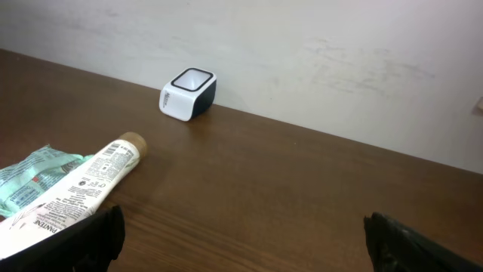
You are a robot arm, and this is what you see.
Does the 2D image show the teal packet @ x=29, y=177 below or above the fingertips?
Above.
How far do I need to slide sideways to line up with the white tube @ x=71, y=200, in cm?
18.6 cm to the left.
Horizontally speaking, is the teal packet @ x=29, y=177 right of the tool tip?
No.
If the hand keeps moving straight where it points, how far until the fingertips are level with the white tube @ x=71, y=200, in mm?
140 mm.
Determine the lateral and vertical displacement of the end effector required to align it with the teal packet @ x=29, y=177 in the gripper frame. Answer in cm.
23.6 cm to the left and 8.4 cm down.
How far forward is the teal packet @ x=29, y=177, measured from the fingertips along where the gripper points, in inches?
6.0 in.
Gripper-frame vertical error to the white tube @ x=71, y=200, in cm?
10.5 cm down.
